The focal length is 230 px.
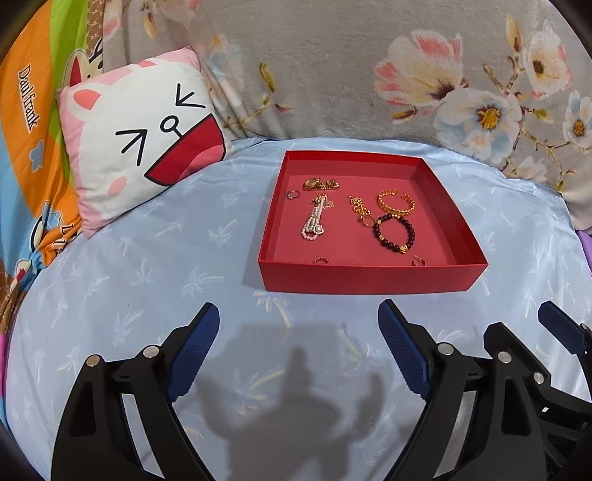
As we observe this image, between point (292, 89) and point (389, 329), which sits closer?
point (389, 329)

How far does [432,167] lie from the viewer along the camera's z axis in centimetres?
37.4

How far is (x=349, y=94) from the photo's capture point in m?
0.39

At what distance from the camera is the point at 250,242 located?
0.29 metres

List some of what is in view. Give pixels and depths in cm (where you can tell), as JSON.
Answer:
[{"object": "cat-face pillow", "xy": [142, 134], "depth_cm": 31.1}, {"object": "gold chain", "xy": [359, 209]}, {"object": "grey floral blanket", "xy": [334, 63], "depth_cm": 34.1}, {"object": "red shallow box", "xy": [367, 278], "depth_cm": 20.6}, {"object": "gold brooch", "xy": [320, 183], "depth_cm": 36.3}, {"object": "colourful cartoon sheet", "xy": [26, 108]}]

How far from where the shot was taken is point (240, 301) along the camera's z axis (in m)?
0.23

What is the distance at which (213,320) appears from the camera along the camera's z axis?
10.6 centimetres

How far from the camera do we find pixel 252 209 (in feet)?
1.11

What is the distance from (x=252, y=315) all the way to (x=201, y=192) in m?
0.26

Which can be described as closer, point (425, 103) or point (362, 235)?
point (362, 235)

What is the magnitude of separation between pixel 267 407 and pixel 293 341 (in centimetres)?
6.6

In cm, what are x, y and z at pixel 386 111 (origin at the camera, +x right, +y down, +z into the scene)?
(18.7, -26.5, 39.6)

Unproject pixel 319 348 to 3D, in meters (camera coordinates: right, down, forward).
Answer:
(0.021, 0.096, 0.188)

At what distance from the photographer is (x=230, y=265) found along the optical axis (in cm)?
26.1

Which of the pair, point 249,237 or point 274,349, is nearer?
point 274,349

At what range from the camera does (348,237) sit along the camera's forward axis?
287mm

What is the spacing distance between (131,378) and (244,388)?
13.4 cm

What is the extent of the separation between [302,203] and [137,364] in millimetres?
305
